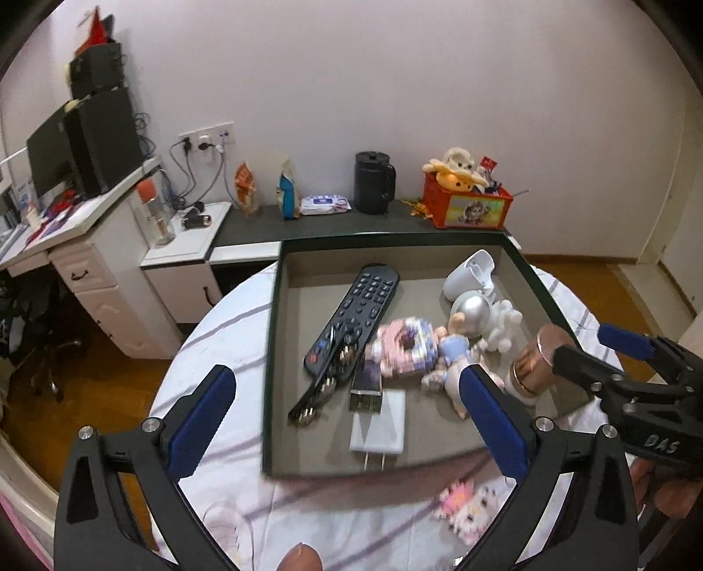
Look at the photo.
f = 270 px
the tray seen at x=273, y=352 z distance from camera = 207 millimeters
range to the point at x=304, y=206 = 1019 millimeters
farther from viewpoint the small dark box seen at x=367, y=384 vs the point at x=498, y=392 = the small dark box seen at x=367, y=384
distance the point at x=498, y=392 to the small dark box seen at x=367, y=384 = 120 millimeters
